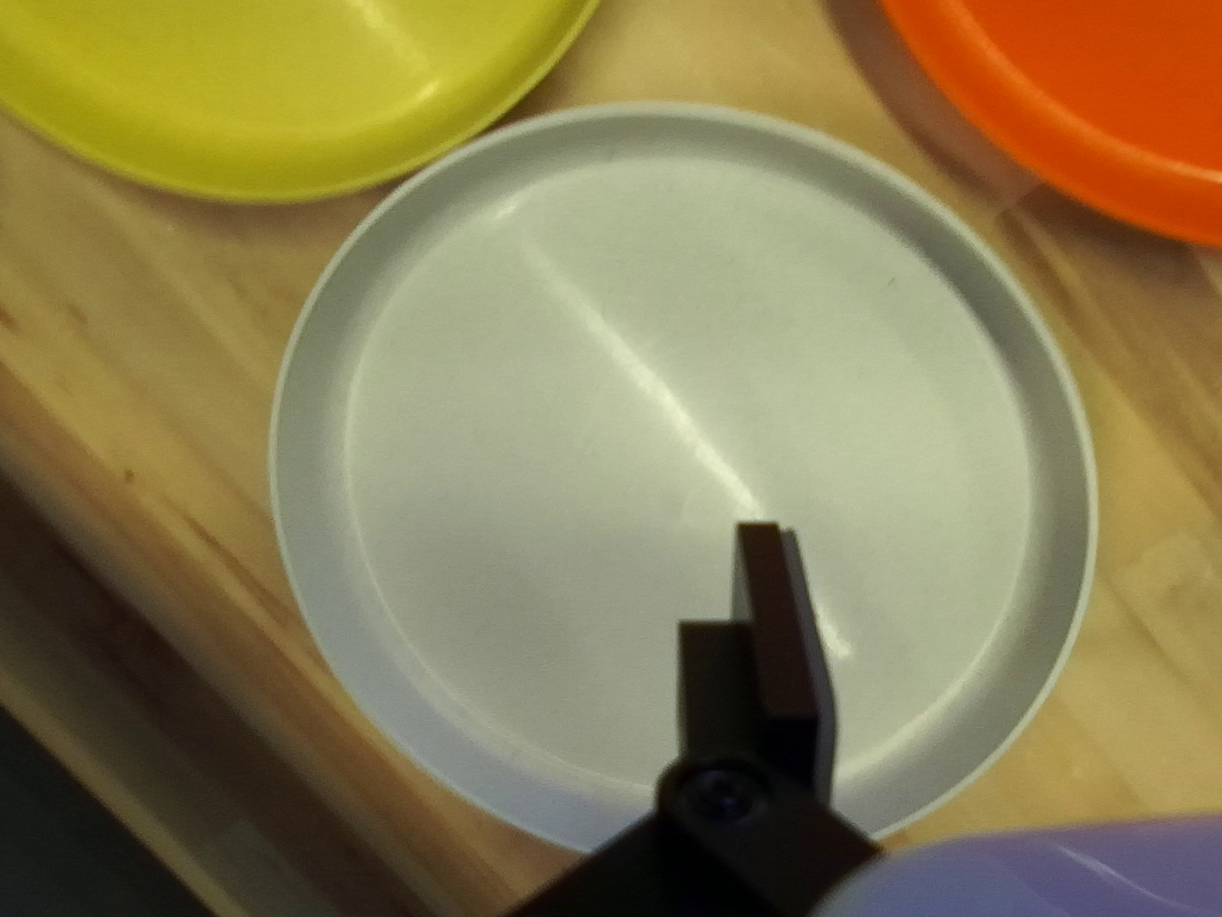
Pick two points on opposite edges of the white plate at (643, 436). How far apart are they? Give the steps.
Real span ~ 24.8 cm
Edge pixels: (272, 493), (1093, 454)
Apparent span = sqrt((1093 - 272)**2 + (493 - 454)**2) = 822 px
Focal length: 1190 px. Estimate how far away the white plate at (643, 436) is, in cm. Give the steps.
Distance = focal length * real span / apparent span = 1190 * 24.8 / 822 = 35.9 cm
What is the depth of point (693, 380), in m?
0.359
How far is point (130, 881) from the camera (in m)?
0.589
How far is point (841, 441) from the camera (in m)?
0.357
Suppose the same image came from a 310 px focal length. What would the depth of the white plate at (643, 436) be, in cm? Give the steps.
Distance = focal length * real span / apparent span = 310 * 24.8 / 822 = 9.4 cm
